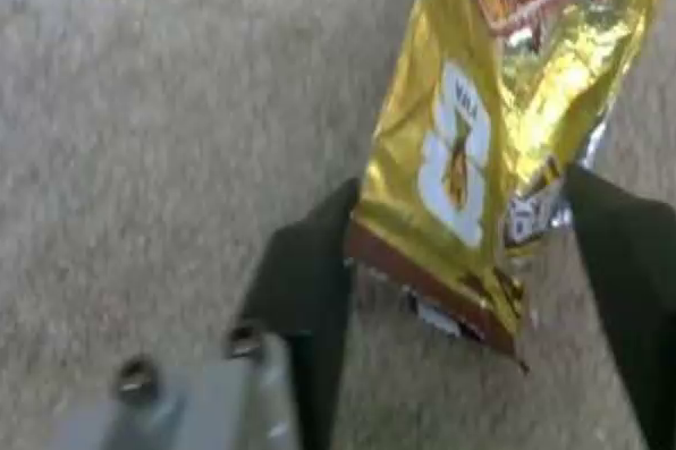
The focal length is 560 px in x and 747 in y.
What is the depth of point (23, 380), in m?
0.12
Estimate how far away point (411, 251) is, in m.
0.12
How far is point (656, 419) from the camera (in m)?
0.09
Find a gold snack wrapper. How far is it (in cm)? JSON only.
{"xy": [534, 6], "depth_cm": 15.1}
